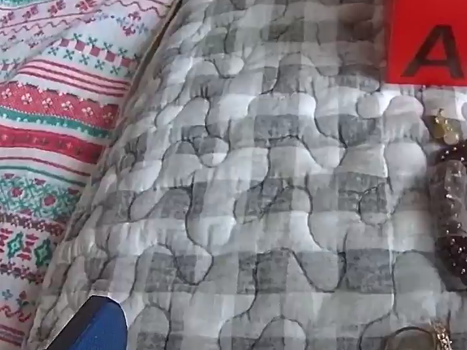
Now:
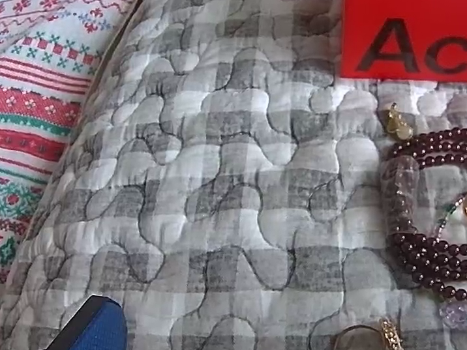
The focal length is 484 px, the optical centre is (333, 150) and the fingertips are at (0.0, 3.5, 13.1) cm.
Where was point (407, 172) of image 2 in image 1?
[455, 176]
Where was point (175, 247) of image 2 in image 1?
[224, 249]
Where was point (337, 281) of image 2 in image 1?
[387, 283]
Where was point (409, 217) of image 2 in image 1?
[459, 220]
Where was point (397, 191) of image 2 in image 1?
[446, 195]
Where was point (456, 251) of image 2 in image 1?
out of view
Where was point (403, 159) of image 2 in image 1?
[451, 163]
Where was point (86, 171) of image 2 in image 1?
[129, 172]
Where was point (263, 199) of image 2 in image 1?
[312, 202]
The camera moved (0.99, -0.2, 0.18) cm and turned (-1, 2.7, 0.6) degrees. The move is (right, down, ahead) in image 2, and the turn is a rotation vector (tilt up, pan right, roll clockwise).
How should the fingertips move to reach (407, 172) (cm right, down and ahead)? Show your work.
In image 1: (455, 176)
Lens distortion: too large to triangulate
Depth ≈ 17.8 cm
Right of the camera = (x − centre x) × depth / focal length = (407 − 333) × 17.8 / 484 = 2.7 cm
Down from the camera = (y − centre y) × depth / focal length = (172 − 150) × 17.8 / 484 = 0.8 cm
Offset = (right, down, depth) − fingertips = (2.7, 0.8, 17.8) − (0.0, 3.5, 13.1) = (2.7, -2.7, 4.7) cm
Between the fingers? no
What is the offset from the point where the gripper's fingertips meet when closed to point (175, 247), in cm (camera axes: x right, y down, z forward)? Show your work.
In image 1: (224, 249)
Lens distortion: too large to triangulate
Depth ≈ 16.4 cm
Right of the camera ≈ -5.6 cm
Down from the camera ≈ 3.5 cm
Offset = (right, down, depth) − fingertips = (-5.6, 3.5, 16.4) − (0.0, 3.5, 13.1) = (-5.6, 0.0, 3.3) cm
Between the fingers? no
